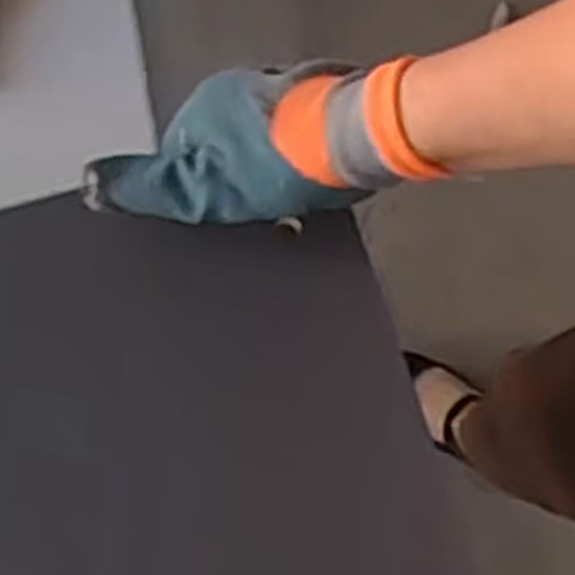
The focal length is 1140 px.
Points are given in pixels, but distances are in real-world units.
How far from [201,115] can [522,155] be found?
0.147 metres

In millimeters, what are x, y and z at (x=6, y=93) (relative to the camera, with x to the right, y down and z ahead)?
(-149, -103, 598)

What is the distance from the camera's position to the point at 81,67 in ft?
1.996

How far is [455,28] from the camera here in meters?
1.795

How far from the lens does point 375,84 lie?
1.538 ft

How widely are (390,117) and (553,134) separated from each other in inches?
2.50

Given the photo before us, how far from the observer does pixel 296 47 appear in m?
1.788

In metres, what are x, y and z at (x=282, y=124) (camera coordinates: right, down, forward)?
(-0.002, -0.070, 0.490)

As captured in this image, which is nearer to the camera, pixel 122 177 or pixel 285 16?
pixel 122 177

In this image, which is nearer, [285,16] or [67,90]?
[67,90]

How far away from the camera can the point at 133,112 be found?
1.975ft

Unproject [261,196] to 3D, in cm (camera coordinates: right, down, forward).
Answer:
(-1.1, -3.9, 49.0)

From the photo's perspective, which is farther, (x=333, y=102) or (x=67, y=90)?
(x=67, y=90)

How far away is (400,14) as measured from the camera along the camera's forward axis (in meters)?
1.778

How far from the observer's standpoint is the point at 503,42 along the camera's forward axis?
44.5 centimetres

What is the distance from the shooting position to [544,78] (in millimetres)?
432

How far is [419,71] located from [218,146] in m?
0.092

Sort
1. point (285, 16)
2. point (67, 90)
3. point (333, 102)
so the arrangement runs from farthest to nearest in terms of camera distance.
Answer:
point (285, 16), point (67, 90), point (333, 102)

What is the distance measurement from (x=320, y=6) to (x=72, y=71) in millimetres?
1206

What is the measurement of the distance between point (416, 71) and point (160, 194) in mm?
126

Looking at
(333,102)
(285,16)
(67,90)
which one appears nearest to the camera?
(333,102)

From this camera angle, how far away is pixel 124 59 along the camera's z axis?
61.8 centimetres
